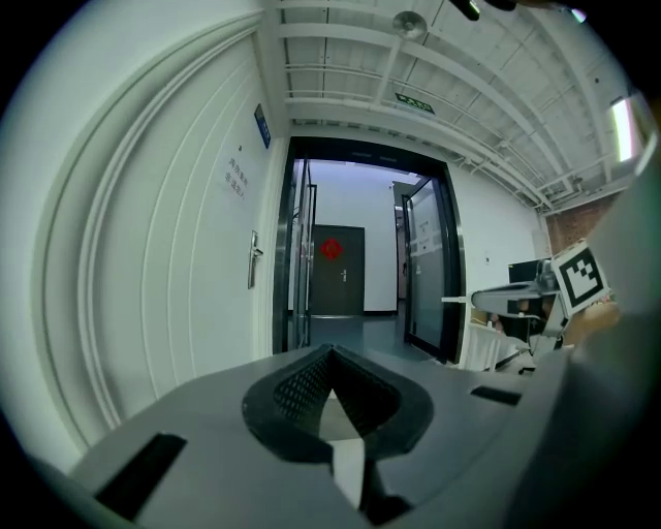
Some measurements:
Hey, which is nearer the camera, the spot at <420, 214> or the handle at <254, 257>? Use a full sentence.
Looking at the spot at <420, 214> and the handle at <254, 257>, what sits nearer the lens is the handle at <254, 257>.

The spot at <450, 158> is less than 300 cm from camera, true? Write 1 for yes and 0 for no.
1

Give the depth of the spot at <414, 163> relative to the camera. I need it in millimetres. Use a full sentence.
The camera is separated from the spot at <414, 163> by 1499 mm.

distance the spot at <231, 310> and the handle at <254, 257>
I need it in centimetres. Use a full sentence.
The straight-line distance between the spot at <231, 310> and the handle at <254, 257> is 33.6 cm.

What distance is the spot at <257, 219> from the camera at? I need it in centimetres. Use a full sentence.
Looking through the camera, the spot at <257, 219> is about 87.0 cm away.

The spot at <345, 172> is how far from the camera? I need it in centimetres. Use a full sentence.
From the lens, the spot at <345, 172> is about 422.5 cm away.

